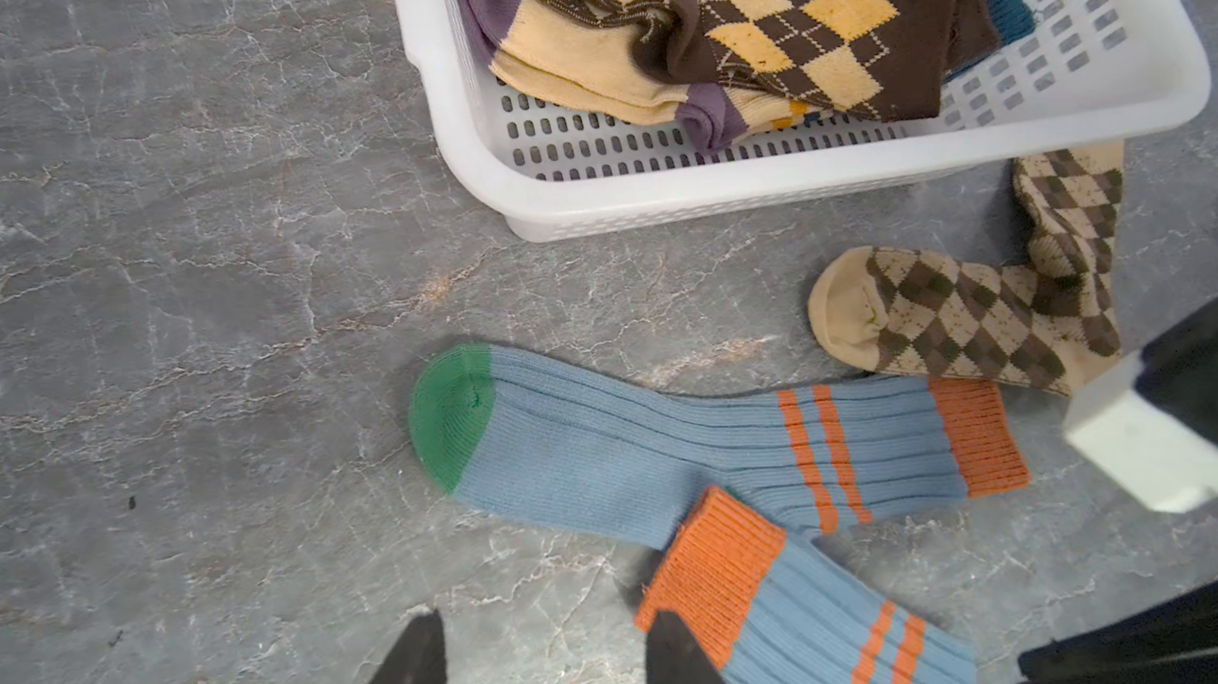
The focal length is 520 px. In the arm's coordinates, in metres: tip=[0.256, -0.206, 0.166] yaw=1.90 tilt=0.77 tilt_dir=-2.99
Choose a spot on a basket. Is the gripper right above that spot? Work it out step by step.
Basket: pixel (1109, 74)
Where the gripper would land: (476, 567)
Error right in the image ~ 0.295 m
Error up in the image ~ 0.213 m
Image right, in the arm's axes = (cos(yaw), sin(yaw)) = (cos(1.90), sin(1.90)) = (-0.323, 0.946)
Image up, in the arm's axes = (-sin(yaw), cos(yaw)) = (-0.946, -0.323)
Move = error right * image right + error up * image up = 0.295 * (-0.323, 0.946) + 0.213 * (-0.946, -0.323) = (-0.297, 0.210) m
Target = tip + move = (0.256, -0.206) + (-0.297, 0.210) = (-0.041, 0.004) m
Distance to move = sqrt((-0.297)**2 + 0.210**2) = 0.364 m
Lined up (within 0.02 m)? 0.364 >= 0.02, so no
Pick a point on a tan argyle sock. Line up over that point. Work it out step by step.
Tan argyle sock: pixel (912, 312)
Where the gripper would land: (476, 567)
Error right in the image ~ 0.241 m
Error up in the image ~ 0.123 m
Image right, in the arm's axes = (cos(yaw), sin(yaw)) = (cos(1.90), sin(1.90)) = (-0.323, 0.946)
Image up, in the arm's axes = (-sin(yaw), cos(yaw)) = (-0.946, -0.323)
Move = error right * image right + error up * image up = 0.241 * (-0.323, 0.946) + 0.123 * (-0.946, -0.323) = (-0.194, 0.188) m
Target = tip + move = (0.256, -0.206) + (-0.194, 0.188) = (0.062, -0.018) m
Distance to move = sqrt((-0.194)**2 + 0.188**2) = 0.270 m
Lined up before the move (within 0.02 m)? 0.270 >= 0.02, so no
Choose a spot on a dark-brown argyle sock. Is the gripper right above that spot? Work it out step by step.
Dark-brown argyle sock: pixel (850, 39)
Where the gripper would land: (476, 567)
Error right in the image ~ 0.203 m
Error up in the image ~ 0.266 m
Image right, in the arm's axes = (cos(yaw), sin(yaw)) = (cos(1.90), sin(1.90)) = (-0.323, 0.946)
Image up, in the arm's axes = (-sin(yaw), cos(yaw)) = (-0.946, -0.323)
Move = error right * image right + error up * image up = 0.203 * (-0.323, 0.946) + 0.266 * (-0.946, -0.323) = (-0.317, 0.106) m
Target = tip + move = (0.256, -0.206) + (-0.317, 0.106) = (-0.061, -0.100) m
Distance to move = sqrt((-0.317)**2 + 0.106**2) = 0.334 m
Lined up (within 0.02 m)? 0.334 >= 0.02, so no
